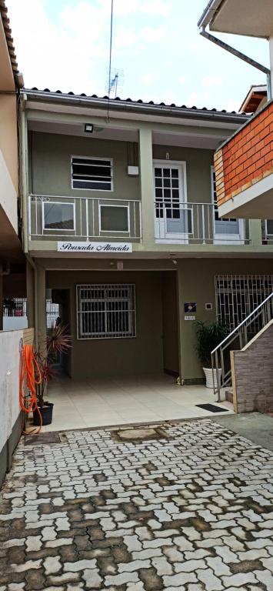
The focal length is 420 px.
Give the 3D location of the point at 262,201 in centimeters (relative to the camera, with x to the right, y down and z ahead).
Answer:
(163, -122, 543)

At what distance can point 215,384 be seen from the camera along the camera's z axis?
9969mm

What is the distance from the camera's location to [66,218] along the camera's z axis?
30.5ft

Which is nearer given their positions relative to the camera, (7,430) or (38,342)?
(7,430)

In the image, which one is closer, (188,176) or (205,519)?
(205,519)

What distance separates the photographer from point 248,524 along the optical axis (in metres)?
3.49

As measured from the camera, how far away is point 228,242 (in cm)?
1062

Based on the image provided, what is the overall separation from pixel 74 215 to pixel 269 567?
776cm

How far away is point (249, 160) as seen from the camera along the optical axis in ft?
17.9

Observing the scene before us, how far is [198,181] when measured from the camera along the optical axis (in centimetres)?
1122

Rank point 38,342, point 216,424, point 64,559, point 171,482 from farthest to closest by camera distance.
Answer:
point 38,342, point 216,424, point 171,482, point 64,559

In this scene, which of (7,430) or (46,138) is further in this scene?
(46,138)

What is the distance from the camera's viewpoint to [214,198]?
11211mm

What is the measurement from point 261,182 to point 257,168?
0.25 metres

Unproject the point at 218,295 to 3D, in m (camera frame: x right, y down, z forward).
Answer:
(2.12, -0.01, 10.92)

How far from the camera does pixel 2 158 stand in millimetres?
6223

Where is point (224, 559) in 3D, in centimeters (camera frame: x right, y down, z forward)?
(62, 187, 298)

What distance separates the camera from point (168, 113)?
922 centimetres

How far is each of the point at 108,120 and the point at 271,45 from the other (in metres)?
3.97

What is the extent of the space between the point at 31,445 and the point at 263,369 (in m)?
4.28

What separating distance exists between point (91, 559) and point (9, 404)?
2.52m

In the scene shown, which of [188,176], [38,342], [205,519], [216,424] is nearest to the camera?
[205,519]

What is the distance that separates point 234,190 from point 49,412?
4542mm
